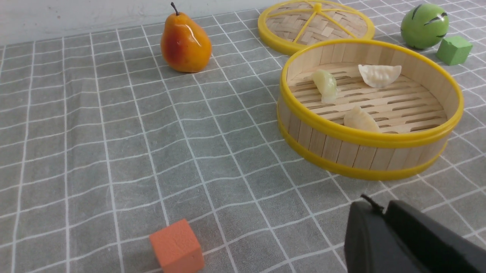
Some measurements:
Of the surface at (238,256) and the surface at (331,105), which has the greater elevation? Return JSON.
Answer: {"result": "surface at (331,105)"}
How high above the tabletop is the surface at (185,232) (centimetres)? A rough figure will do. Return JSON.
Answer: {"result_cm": 3}
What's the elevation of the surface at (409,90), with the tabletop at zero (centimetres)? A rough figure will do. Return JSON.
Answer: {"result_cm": 3}
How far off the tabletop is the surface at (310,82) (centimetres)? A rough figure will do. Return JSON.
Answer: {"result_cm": 3}
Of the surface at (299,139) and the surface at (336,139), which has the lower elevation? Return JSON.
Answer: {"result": "surface at (299,139)"}
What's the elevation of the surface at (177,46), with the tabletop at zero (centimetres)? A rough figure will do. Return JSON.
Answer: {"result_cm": 6}
